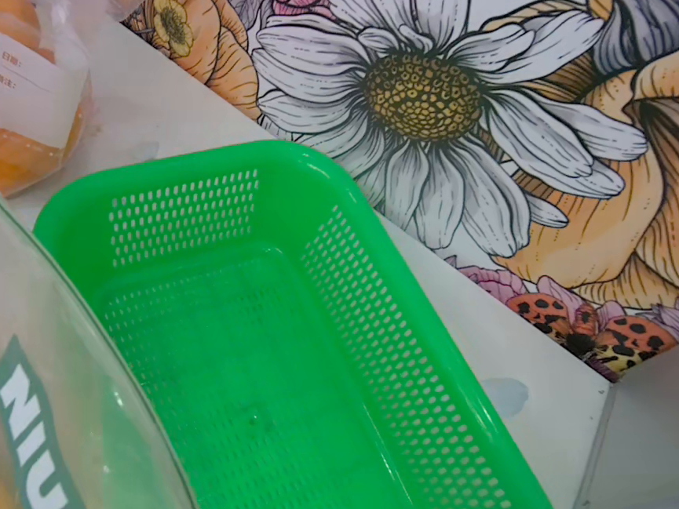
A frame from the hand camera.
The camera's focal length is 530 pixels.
Range to the spot at (436, 430)?
A. 40 cm
B. 24 cm
-> A
Range to the spot at (229, 217)?
A. 23 cm
B. 46 cm
-> B
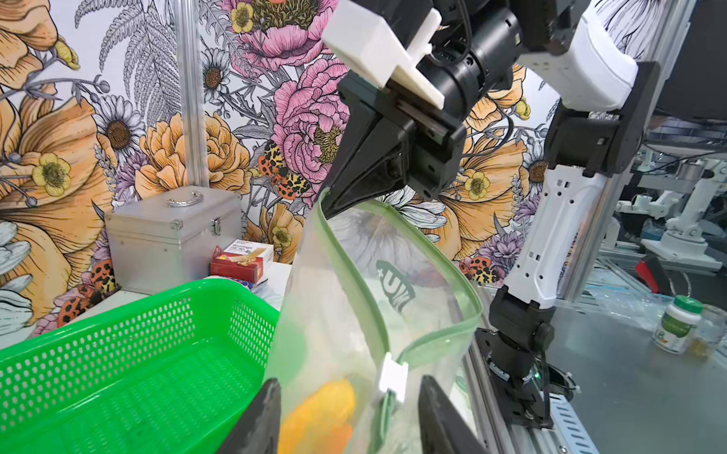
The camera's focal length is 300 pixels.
Range to the spot at (82, 411)?
A. 21 cm
B. 38 cm
-> B
Range to the spot at (689, 178)?
A. 115 cm
B. 76 cm
C. 50 cm
-> B
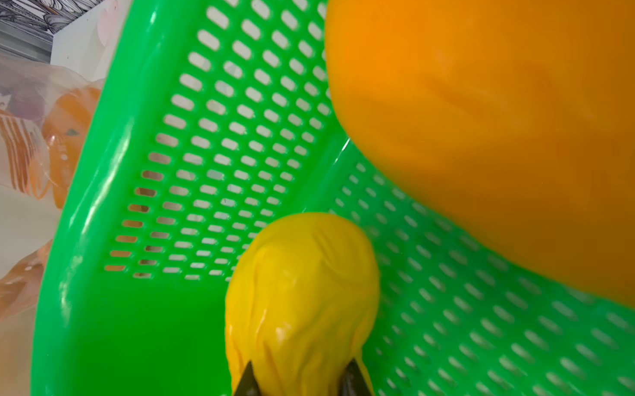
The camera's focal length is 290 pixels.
Range to the larger orange fruit seen at (520, 115)?
A. 5 cm
B. 10 cm
C. 18 cm
D. 32 cm
-> A
Range to the spot at (148, 32)?
A. 9 cm
B. 5 cm
-> A
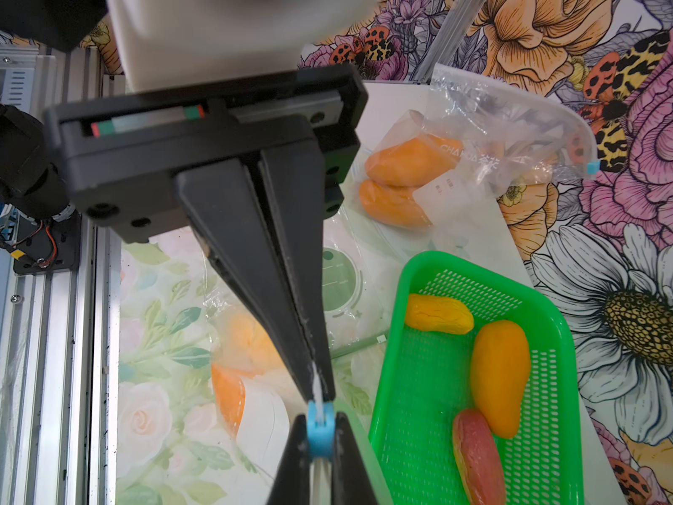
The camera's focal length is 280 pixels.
Range to the blue zipper slider seen at (321, 432)?
A. 6 cm
B. 4 cm
C. 8 cm
-> C
Range to the spot at (506, 235)?
A. 35 cm
B. 21 cm
C. 58 cm
D. 96 cm
-> C
